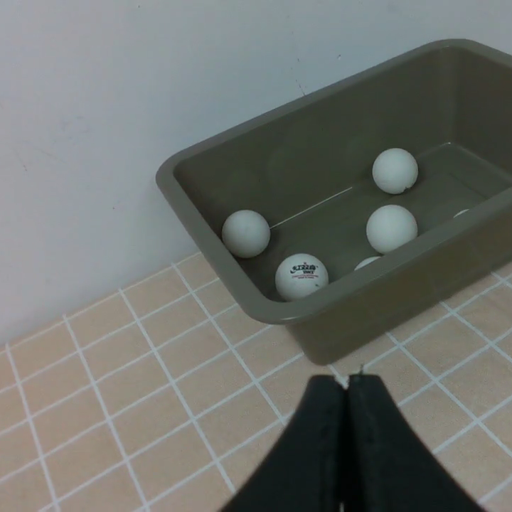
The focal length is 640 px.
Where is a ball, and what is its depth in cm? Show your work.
Location: (390, 222)
Endpoints: (368, 239), (411, 214)
Span in the image = √((411 − 368)² + (239 − 214)²) = 50 px
Real span ≈ 3.8 cm
Distance = focal length × real span ÷ span in the image = 640 × 3.8 ÷ 50 = 48.6 cm
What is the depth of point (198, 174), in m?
0.511
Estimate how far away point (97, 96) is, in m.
0.461
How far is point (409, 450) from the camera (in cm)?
8.8
